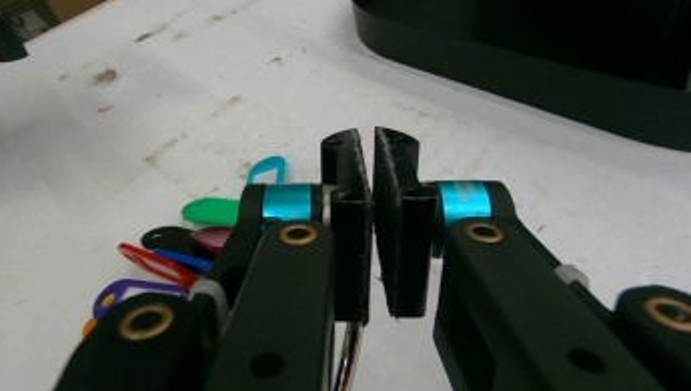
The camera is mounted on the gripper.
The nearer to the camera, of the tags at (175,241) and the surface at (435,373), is the surface at (435,373).
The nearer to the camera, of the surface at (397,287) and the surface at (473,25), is the surface at (397,287).
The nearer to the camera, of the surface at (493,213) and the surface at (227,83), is the surface at (493,213).
